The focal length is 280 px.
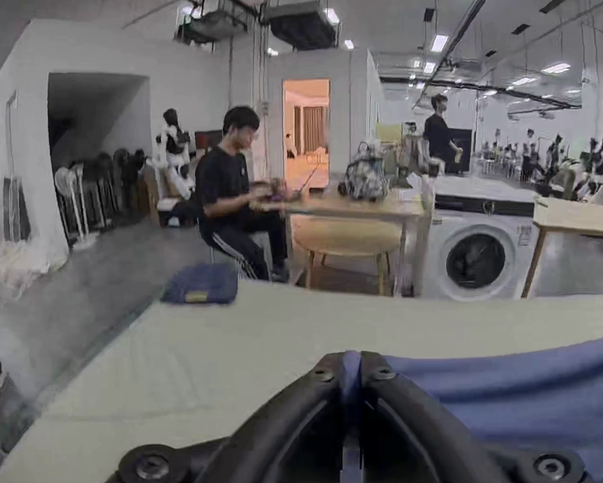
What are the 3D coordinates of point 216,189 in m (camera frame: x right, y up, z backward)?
(-0.501, 0.298, -1.561)

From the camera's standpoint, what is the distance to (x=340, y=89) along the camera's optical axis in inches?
214.97

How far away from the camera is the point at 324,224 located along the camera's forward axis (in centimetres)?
203.4

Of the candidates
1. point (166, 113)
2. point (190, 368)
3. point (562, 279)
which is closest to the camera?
point (190, 368)

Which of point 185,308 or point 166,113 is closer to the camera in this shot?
point 185,308

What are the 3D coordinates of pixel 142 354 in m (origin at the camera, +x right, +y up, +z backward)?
(-0.470, -0.322, -0.683)

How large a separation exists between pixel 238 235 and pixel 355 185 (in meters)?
0.74

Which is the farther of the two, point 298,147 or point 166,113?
point 298,147

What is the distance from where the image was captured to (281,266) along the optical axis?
2.13 metres

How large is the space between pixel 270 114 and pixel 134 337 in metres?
6.28

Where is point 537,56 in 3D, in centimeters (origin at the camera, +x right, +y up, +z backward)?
(641.2, 532.5, -454.3)

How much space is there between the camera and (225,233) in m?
1.59

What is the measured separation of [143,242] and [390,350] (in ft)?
11.15

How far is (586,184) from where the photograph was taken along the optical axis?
278.6 centimetres

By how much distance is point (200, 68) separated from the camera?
4.77 meters

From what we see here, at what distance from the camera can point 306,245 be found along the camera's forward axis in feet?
5.79

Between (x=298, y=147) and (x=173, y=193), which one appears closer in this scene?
(x=173, y=193)

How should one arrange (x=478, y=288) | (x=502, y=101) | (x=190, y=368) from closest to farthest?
(x=190, y=368), (x=478, y=288), (x=502, y=101)

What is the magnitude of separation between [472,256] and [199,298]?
4.392 feet

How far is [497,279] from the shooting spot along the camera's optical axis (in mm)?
1275

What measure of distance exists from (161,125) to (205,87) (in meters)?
1.46

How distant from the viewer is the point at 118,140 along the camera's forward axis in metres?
4.38

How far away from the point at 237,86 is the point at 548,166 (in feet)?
24.34
